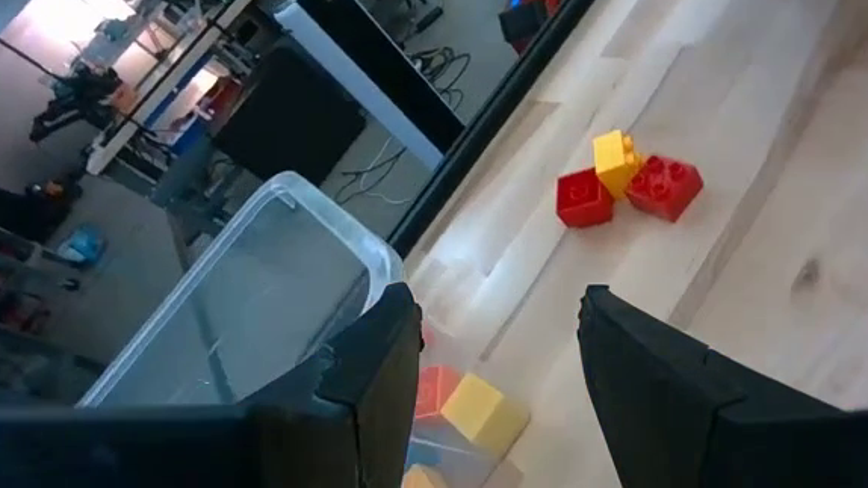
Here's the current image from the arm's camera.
Prompt: Set the gripper width for the small yellow block at column 490, row 419: how wide is it? Measure in centimeters. No need to be exact.
Response: 3

Prompt: I'm wondering whether the small red cube at column 584, row 200 is less wide than 2 cm. Write 1 for yes and 0 for no.
Response: 0

Prompt: How long is the small yellow block at column 490, row 419 in actual size? Measure in centimeters. No need to be exact.
Response: 4

Prompt: Of the small yellow block at column 490, row 419 and the small red cube at column 584, row 200, which one is farther from the camera?
Response: small red cube

